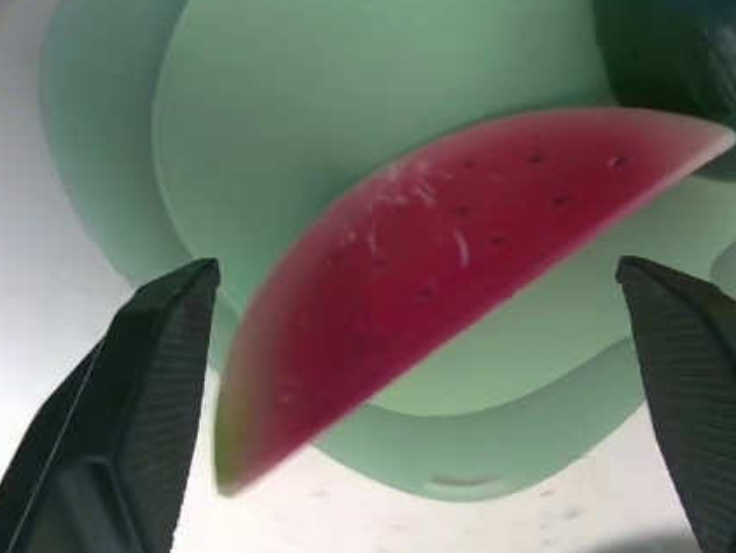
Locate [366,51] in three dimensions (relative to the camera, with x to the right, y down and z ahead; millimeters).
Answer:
(-1, -62, 188)

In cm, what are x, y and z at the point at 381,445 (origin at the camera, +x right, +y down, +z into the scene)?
(0.4, 5.3, 22.2)

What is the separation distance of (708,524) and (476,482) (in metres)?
0.142

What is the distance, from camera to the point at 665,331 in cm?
10.9

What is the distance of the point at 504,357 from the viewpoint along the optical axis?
220 millimetres

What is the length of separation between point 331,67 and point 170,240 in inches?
2.60

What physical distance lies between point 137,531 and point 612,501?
19.9 cm

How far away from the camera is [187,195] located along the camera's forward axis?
0.626ft

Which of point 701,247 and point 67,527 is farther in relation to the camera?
point 701,247

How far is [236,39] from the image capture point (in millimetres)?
180

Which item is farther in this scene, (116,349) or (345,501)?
(345,501)

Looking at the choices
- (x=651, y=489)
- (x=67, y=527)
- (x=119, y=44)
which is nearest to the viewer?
(x=67, y=527)

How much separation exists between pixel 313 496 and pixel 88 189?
11.7 centimetres

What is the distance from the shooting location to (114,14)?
0.547 ft

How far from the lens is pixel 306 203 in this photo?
0.197 metres

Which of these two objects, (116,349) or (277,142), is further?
(277,142)

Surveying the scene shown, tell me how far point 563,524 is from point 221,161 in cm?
16.8

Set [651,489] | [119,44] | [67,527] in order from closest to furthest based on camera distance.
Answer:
[67,527] < [119,44] < [651,489]

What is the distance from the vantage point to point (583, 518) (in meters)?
0.242

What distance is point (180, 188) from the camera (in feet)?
0.622

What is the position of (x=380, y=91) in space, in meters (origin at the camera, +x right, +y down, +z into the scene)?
(0.003, -0.052, 0.192)

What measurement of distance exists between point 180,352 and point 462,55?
128mm

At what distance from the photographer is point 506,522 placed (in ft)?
0.782
